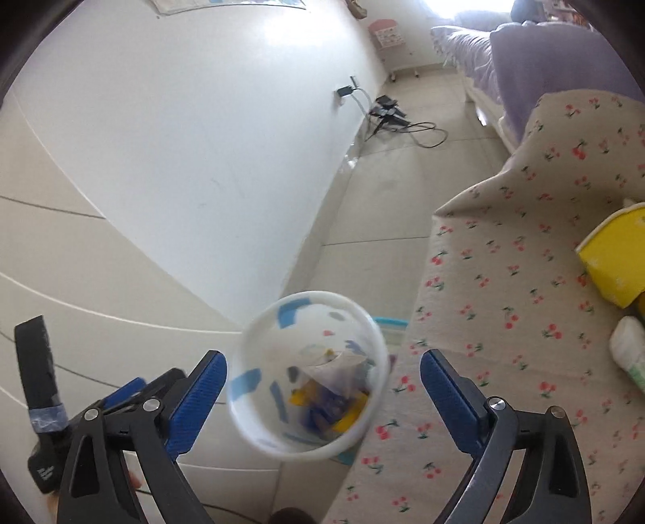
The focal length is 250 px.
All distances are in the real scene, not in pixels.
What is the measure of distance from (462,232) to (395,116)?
1191 millimetres

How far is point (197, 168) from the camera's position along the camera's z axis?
0.433 m

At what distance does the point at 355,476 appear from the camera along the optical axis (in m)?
0.143

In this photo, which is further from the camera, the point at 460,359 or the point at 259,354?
the point at 259,354

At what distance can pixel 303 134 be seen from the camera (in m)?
0.734

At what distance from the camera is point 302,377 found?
0.383 meters

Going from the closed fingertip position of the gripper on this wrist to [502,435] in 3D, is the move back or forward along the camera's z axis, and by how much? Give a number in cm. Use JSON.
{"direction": "back", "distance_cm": 8.0}

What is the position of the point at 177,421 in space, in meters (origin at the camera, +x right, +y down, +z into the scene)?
(-0.050, 0.046, 0.064)

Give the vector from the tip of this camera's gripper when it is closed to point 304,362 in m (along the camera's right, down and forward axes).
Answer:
(-0.032, 0.088, 0.251)

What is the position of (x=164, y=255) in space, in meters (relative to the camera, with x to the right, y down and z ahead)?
(-0.295, -0.052, 0.390)

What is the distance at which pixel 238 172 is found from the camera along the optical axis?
52.7cm

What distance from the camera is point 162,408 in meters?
0.063

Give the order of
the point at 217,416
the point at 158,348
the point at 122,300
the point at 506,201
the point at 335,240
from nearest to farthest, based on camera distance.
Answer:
the point at 506,201
the point at 122,300
the point at 158,348
the point at 217,416
the point at 335,240

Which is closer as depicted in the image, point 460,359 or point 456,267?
point 460,359

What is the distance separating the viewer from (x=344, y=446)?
0.175 metres

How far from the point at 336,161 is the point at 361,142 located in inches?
13.27

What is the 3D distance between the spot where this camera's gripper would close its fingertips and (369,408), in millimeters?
91

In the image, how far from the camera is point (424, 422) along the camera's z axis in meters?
0.147

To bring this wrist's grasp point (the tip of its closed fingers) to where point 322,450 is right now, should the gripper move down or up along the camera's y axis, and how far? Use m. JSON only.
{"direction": "down", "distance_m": 0.105}

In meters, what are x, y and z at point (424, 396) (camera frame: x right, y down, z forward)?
(0.073, 0.082, 0.158)

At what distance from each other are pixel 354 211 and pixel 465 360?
761 mm

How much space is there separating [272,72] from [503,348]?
0.910 m

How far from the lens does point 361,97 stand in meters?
1.174

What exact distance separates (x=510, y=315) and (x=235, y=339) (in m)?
0.398

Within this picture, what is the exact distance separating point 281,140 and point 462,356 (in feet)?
2.376

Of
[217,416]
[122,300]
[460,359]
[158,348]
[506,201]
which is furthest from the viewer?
[217,416]

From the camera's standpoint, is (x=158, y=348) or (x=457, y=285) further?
(x=158, y=348)
